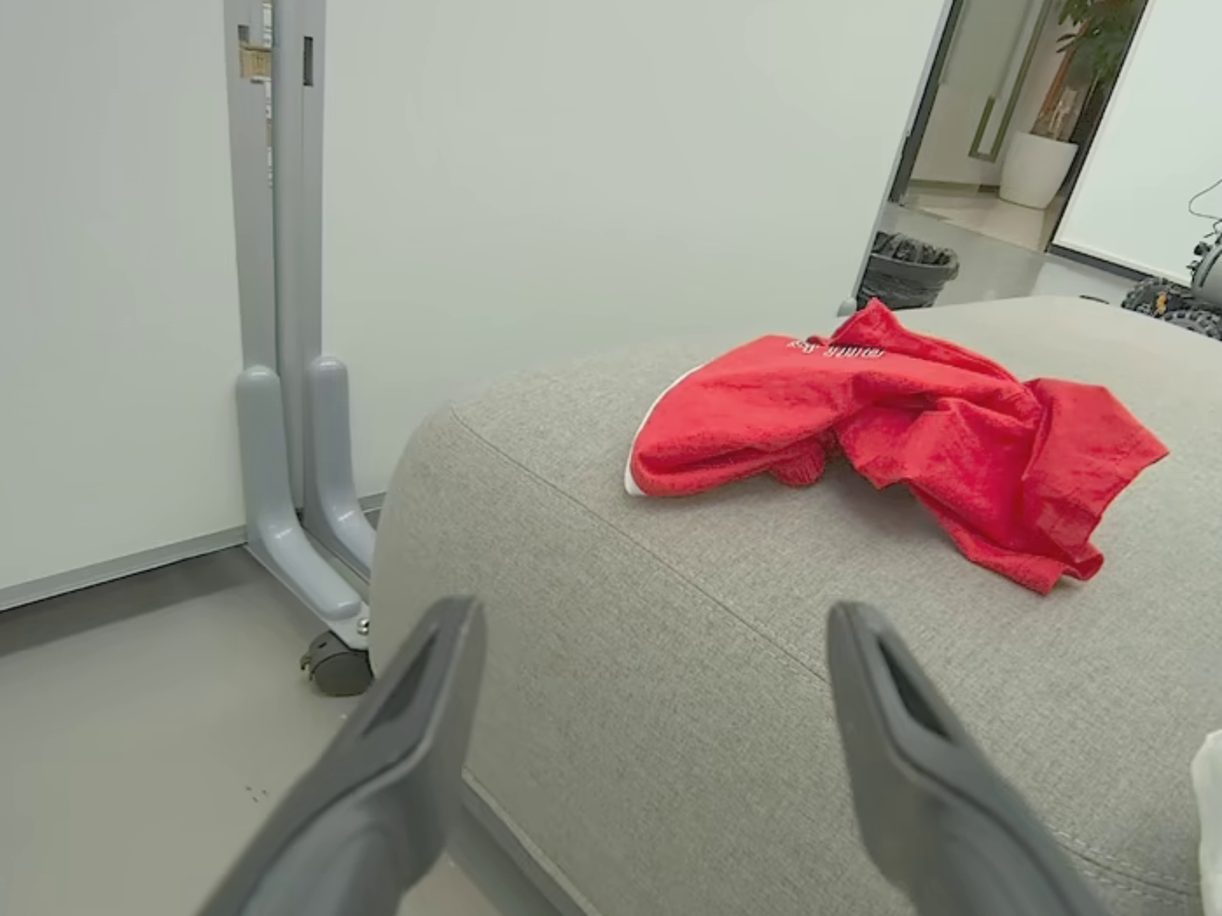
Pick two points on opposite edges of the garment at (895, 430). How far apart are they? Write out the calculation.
Real size ≈ 22.2 cm
Opposite edges: (681, 378), (1122, 487)
Size in pixels = √((1122 − 681)² + (487 − 378)²) = 454 px
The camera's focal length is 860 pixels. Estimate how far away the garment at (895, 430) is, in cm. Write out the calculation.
Depth = focal length × real size / size in pixels = 860 × 22.2 / 454 = 42.1 cm
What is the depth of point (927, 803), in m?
0.08
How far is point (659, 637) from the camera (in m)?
0.42
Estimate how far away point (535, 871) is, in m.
0.56
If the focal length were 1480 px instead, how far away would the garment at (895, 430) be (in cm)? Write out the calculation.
Depth = focal length × real size / size in pixels = 1480 × 22.2 / 454 = 72.4 cm
